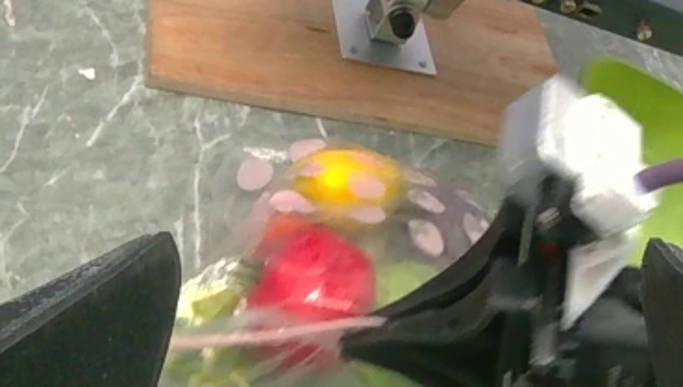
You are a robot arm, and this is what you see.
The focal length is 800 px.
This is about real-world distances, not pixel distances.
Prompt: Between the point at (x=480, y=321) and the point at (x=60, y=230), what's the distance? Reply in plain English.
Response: I'd say 34.5 centimeters.

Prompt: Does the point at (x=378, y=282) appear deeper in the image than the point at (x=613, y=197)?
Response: yes

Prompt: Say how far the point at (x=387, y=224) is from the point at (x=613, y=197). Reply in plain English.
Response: About 26.8 centimeters, straight-line.

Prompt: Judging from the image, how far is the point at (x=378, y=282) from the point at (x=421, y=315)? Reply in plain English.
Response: Somewhere around 13.1 centimeters.

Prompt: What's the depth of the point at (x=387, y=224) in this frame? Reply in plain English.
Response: The depth is 51.0 centimeters.

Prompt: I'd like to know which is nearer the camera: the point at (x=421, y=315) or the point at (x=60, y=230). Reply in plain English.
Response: The point at (x=421, y=315), by the look of it.

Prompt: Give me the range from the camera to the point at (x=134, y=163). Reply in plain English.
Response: Looks like 60.6 centimeters.

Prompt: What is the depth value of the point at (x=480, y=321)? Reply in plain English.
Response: Somewhere near 30.4 centimeters.

